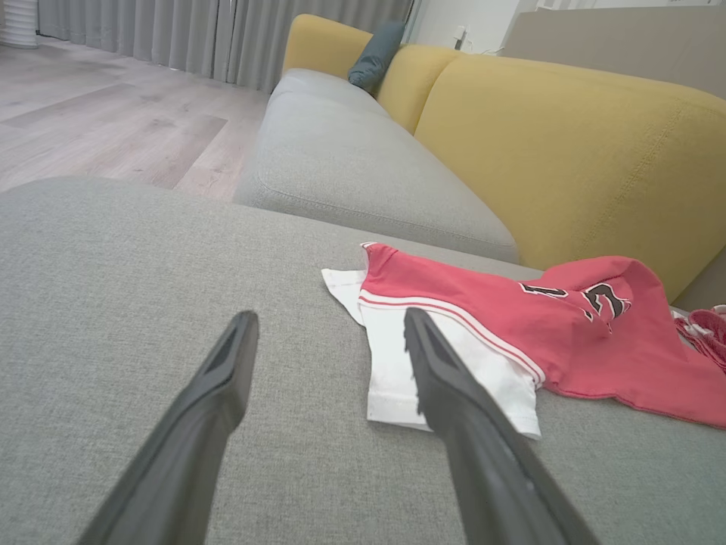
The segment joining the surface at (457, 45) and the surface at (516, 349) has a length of 235.2 centimetres.
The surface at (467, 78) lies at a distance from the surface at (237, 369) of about 142.0 centimetres.
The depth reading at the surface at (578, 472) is 24.3 centimetres.
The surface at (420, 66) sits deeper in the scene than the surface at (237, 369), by 167.3 centimetres.
